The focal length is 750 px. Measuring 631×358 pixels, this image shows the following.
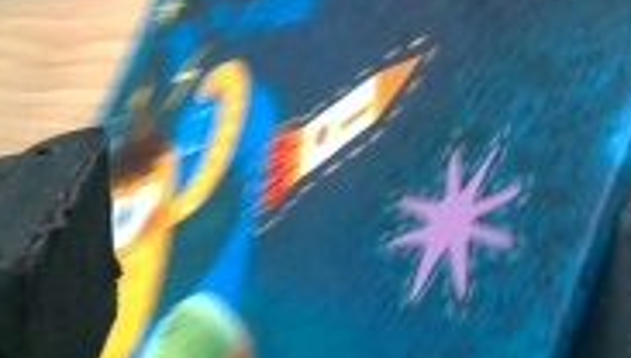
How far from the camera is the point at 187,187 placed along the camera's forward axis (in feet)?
0.625

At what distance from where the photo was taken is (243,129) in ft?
0.599

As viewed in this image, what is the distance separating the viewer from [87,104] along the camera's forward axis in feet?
0.961

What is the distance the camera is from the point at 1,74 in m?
0.379

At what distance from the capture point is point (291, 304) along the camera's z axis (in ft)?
0.430

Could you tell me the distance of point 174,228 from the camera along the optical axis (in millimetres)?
186

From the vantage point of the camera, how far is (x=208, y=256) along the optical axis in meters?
0.170

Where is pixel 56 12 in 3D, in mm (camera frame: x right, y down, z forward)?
(-128, -83, 356)

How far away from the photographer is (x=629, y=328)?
8.2 cm

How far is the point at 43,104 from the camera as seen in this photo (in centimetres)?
32.5
